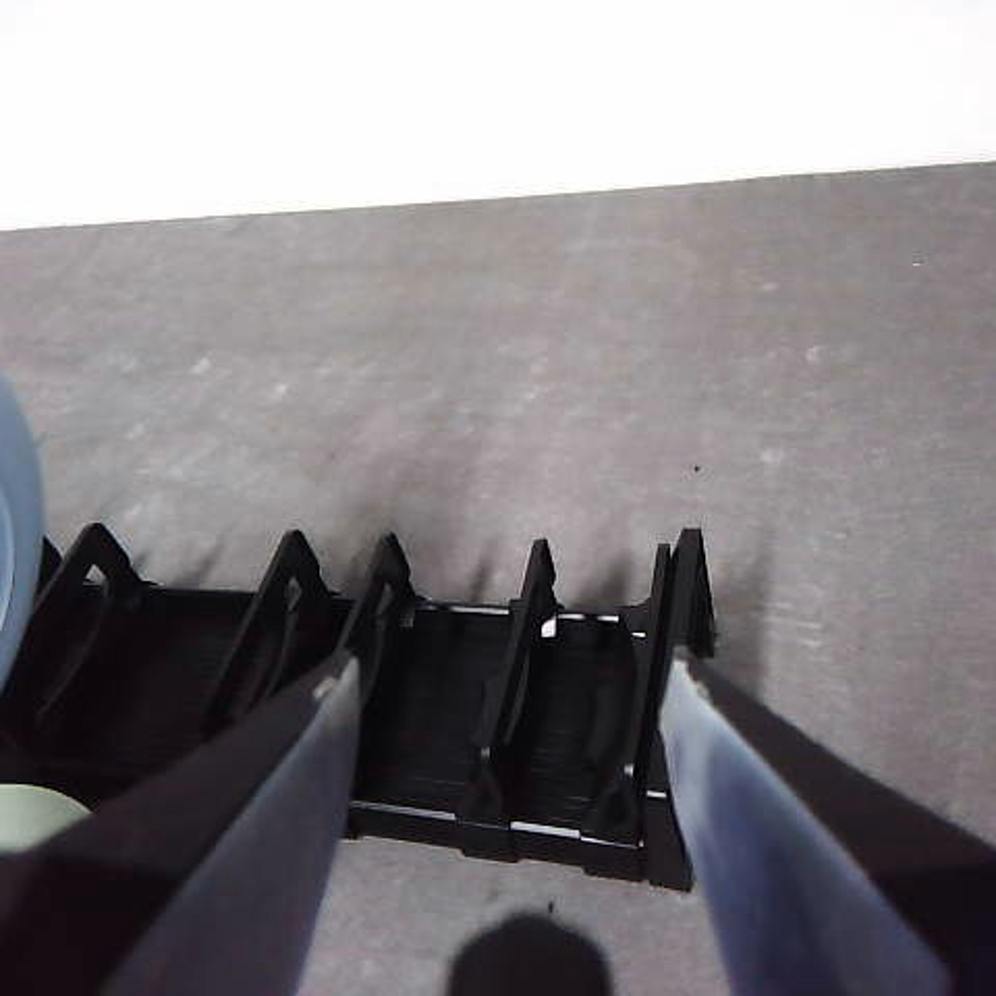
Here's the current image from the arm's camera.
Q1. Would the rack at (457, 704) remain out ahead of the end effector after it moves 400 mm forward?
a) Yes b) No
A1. b

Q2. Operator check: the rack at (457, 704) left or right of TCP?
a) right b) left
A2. b

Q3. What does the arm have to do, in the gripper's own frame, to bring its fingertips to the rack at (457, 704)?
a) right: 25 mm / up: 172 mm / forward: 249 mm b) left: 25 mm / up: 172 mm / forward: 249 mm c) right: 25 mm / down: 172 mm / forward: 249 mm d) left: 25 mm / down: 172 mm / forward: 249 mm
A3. d

